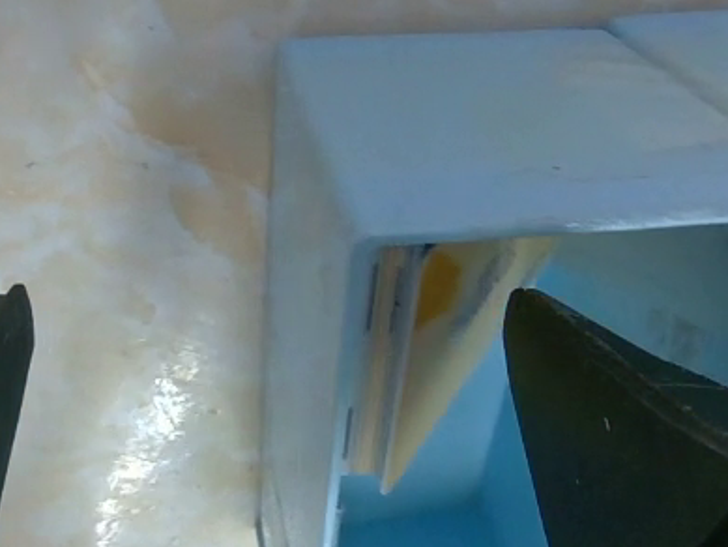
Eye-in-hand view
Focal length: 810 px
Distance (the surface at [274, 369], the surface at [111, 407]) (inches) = 1.8
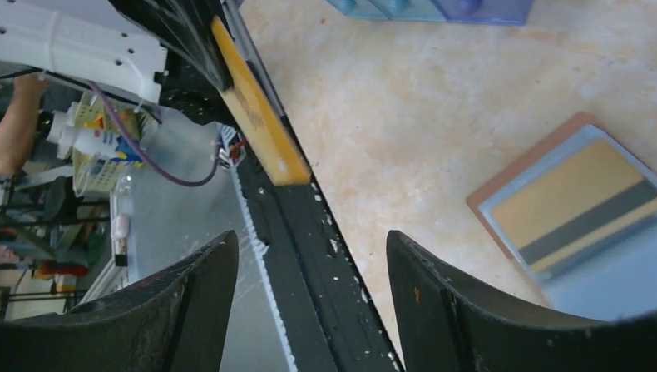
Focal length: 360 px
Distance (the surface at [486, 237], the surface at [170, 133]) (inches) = 26.3
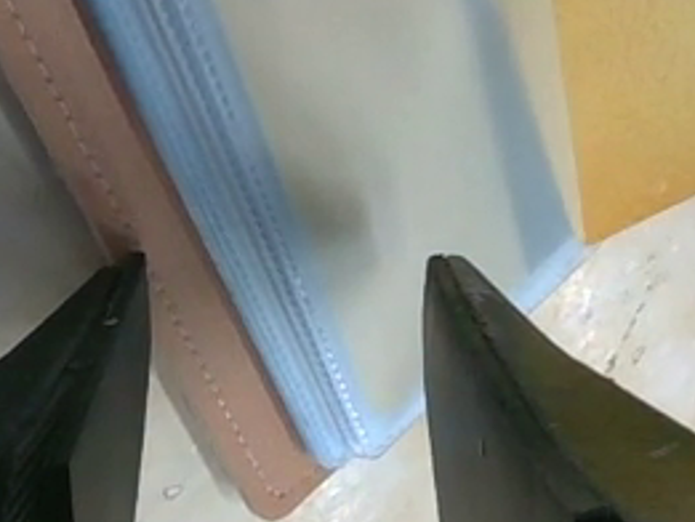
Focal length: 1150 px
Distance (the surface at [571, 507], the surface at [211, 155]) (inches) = 3.1
